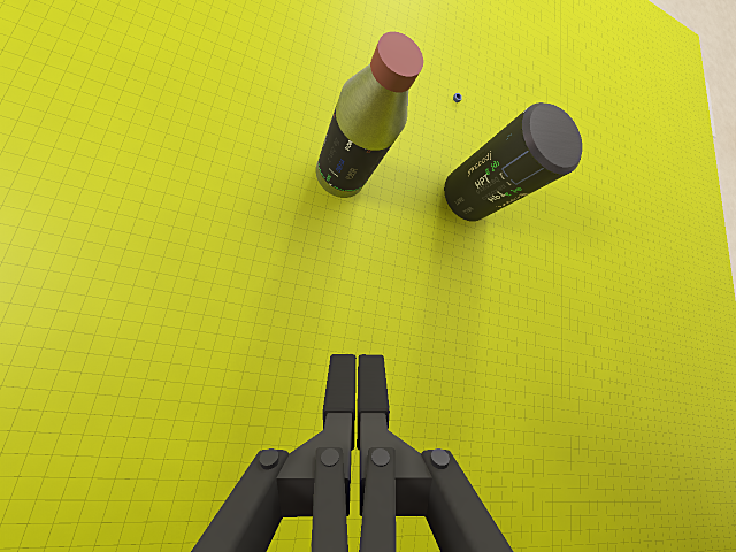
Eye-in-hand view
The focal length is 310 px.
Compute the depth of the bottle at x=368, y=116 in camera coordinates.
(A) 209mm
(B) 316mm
(A) 209mm
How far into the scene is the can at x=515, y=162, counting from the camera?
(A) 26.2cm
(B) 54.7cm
(A) 26.2cm
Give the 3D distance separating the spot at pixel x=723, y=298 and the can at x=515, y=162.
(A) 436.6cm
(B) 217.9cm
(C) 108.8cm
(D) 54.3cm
(D) 54.3cm
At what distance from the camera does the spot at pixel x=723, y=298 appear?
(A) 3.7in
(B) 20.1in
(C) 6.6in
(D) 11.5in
(B) 20.1in
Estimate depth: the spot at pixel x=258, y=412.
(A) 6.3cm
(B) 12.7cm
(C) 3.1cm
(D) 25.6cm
(D) 25.6cm
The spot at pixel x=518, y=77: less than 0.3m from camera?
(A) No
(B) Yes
(A) No
